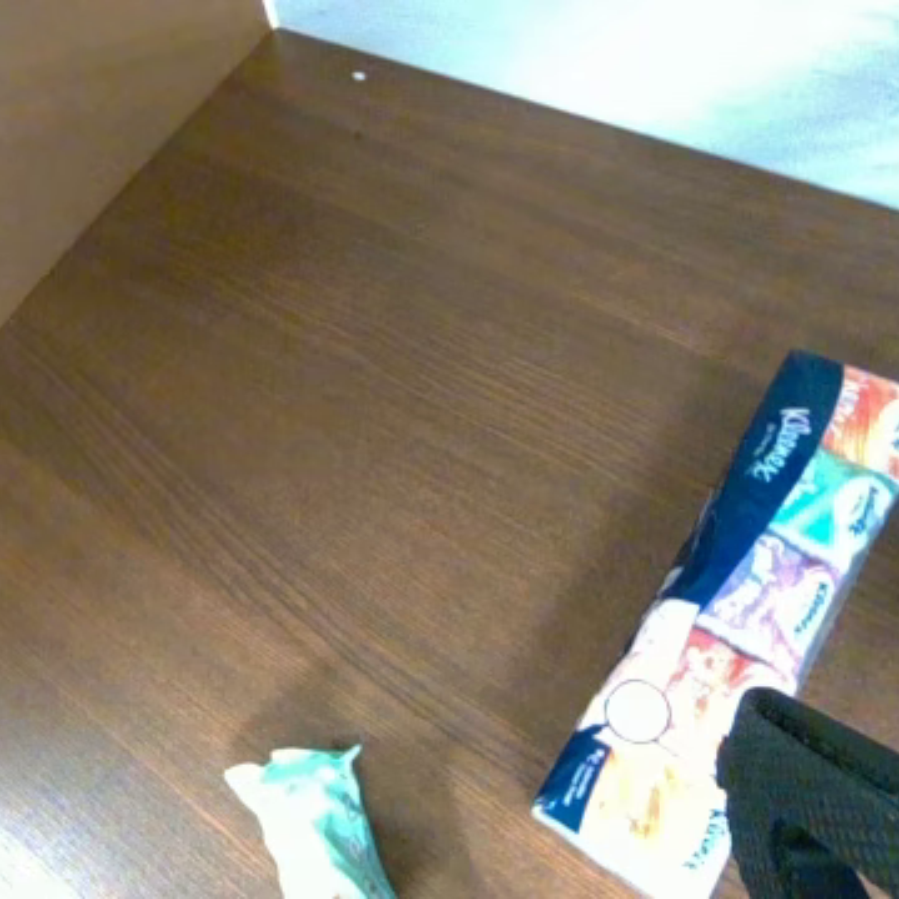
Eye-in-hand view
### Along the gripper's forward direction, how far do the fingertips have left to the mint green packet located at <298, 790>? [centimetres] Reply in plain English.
Close to 19.8 cm.

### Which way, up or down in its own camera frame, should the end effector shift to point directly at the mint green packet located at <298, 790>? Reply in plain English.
In the picture, down.

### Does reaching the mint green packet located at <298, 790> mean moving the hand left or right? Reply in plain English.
That's left.

